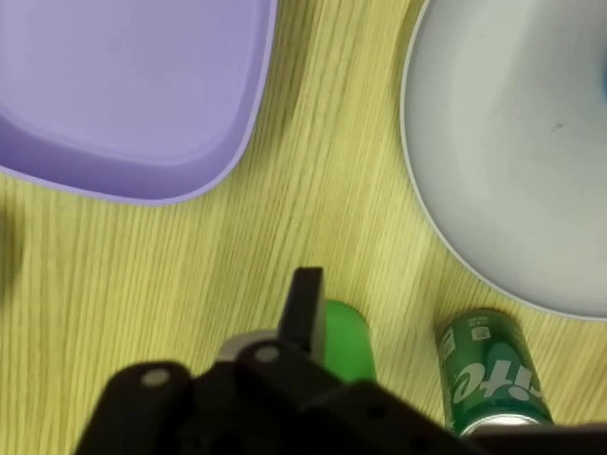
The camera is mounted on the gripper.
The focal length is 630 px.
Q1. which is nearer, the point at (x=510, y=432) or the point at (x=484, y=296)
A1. the point at (x=510, y=432)

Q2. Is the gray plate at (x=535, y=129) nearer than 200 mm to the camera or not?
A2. nope

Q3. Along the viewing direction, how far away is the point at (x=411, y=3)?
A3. roughly 331 mm

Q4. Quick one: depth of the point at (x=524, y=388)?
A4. roughly 317 mm

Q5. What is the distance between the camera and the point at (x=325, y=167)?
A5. roughly 369 mm

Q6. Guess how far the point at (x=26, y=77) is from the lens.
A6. roughly 370 mm

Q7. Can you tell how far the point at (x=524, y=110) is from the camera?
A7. roughly 345 mm

